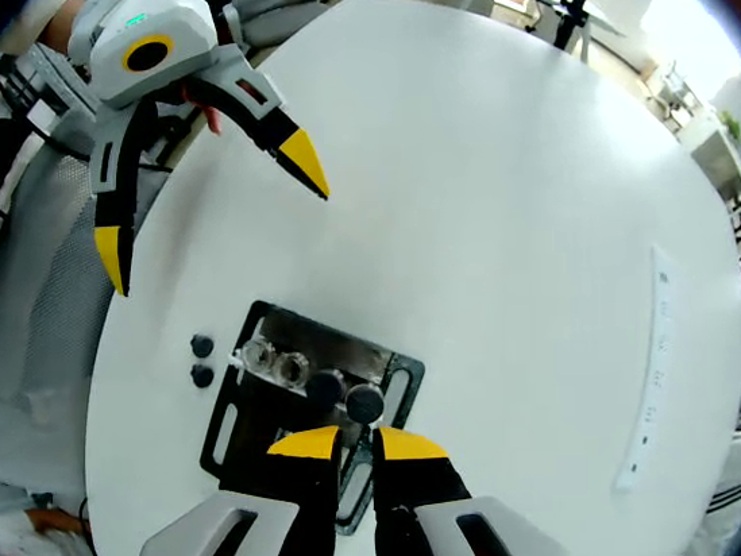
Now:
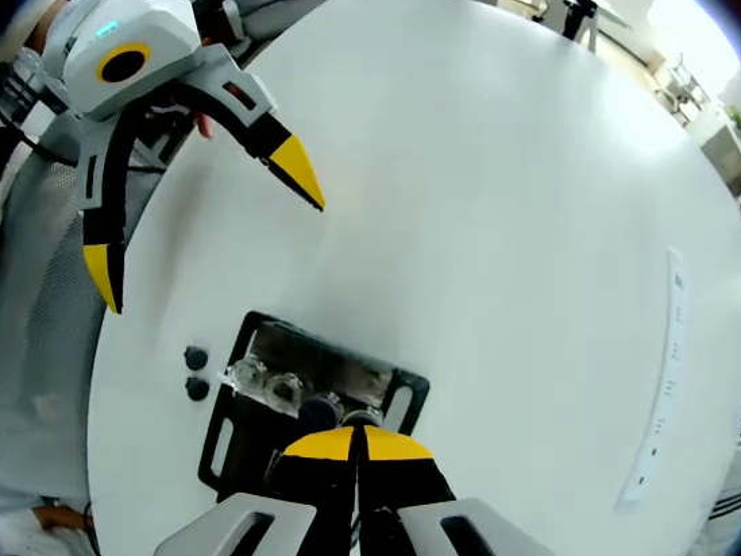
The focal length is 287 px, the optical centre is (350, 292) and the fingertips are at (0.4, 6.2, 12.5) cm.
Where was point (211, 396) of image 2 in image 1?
[216, 382]
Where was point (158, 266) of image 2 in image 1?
[165, 260]
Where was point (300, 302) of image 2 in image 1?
[304, 291]
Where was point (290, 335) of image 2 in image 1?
[295, 320]
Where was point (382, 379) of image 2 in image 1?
[382, 358]
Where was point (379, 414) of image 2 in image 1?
[380, 391]
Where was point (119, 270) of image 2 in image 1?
[128, 255]
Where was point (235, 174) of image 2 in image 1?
[242, 171]
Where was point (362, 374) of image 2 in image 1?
[364, 352]
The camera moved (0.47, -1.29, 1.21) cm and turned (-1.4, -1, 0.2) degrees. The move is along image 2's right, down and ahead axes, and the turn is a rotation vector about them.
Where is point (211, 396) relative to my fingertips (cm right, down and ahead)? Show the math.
Match in image 1: (216, 382)
Lens distortion: too large to triangulate
Depth ~ 19.2 cm
Right of the camera ~ -10.7 cm
Down from the camera ~ 8.0 cm
Offset = (right, down, depth) - fingertips = (-10.7, 8.0, 19.2) - (0.4, 6.2, 12.5) = (-11.1, 1.8, 6.7) cm
Would the fingertips close on that exact spot? no
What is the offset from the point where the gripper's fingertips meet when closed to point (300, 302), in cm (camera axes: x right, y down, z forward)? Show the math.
Match in image 1: (304, 291)
Lens distortion: small
Corrected for the turn = (304, 291) rotated by (1.4, 1, -0.2) degrees = (309, 284)
Parallax in y = 284 - 302 = -18 px
Pixels from centre = 284 - 292 = -8 px
Depth = (focal length * move down - pixels from centre * move ahead) / parallax = (287 * (-1.29) - (-8) * 1.21) / (-18) = (-370.23 - (-9.68)) / (-18) = -360.55 / (-18) = 20.0 cm
Right of the camera = (x - centre x) * depth / focal length = (300 - 350) * 20.0 / 287 = -3.5 cm
Down from the camera = (y - centre y) * depth / focal length = (302 - 292) * 20.0 / 287 = 0.7 cm
Offset = (right, down, depth) - fingertips = (-3.5, 0.7, 20.0) - (0.4, 6.2, 12.5) = (-3.9, -5.5, 7.5) cm
Would the fingertips close on that exact spot? no
